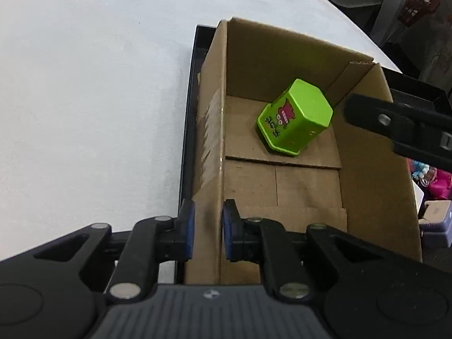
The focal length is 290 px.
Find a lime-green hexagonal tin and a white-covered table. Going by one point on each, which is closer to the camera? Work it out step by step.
Lime-green hexagonal tin: at (295, 119), depth ≈ 23.7 cm
White-covered table: at (58, 72), depth ≈ 28.8 cm
Comparison: 23.7 < 28.8
Closer to the camera: lime-green hexagonal tin
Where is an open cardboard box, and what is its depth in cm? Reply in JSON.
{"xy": [377, 150], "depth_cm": 22.9}
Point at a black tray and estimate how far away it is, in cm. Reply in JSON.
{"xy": [188, 111], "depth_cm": 26.5}
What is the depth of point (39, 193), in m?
0.223
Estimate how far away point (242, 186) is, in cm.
25.7
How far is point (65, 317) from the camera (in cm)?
4.6
